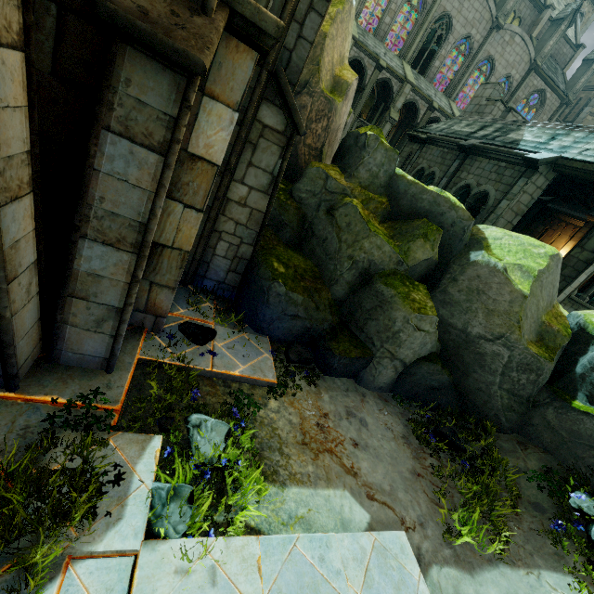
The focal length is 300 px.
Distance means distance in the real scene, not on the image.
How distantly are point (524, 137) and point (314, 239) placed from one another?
1172 centimetres

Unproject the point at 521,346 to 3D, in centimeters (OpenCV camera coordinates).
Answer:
(437, 97, 580)

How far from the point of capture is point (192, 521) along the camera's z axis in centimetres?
290

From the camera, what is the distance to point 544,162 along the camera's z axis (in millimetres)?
10414

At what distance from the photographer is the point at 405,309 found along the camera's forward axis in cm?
575

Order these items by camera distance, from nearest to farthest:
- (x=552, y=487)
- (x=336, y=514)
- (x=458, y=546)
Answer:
1. (x=336, y=514)
2. (x=458, y=546)
3. (x=552, y=487)

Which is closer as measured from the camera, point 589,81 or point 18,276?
point 18,276

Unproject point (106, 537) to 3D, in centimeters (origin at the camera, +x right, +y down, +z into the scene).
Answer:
(-164, 207, 255)

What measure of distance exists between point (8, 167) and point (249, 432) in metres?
3.76

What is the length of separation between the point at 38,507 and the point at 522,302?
778 centimetres

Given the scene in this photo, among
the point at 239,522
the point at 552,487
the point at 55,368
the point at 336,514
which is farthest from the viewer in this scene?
the point at 552,487

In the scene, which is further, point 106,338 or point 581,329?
point 581,329

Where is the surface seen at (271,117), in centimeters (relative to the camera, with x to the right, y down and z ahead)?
(-42, -299, 494)

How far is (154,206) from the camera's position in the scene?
3.04 metres

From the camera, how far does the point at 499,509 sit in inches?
184

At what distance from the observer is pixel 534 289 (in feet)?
20.7

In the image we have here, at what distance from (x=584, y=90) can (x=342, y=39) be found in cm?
4152

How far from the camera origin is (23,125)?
2.39m

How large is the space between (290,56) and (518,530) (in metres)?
8.14

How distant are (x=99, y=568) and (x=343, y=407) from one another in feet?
13.5

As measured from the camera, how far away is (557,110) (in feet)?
102

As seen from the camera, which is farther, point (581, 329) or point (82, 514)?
point (581, 329)

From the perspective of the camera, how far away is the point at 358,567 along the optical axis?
3.40 metres
